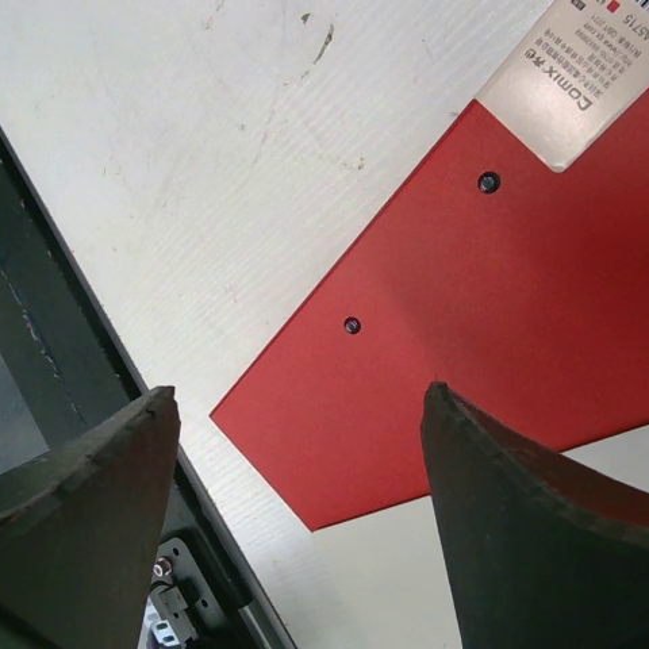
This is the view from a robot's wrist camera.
fingertip-to-red cover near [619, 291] lateral offset: Right: 11.1 centimeters
the red cover approach depth from the fingertips: 5.8 centimeters
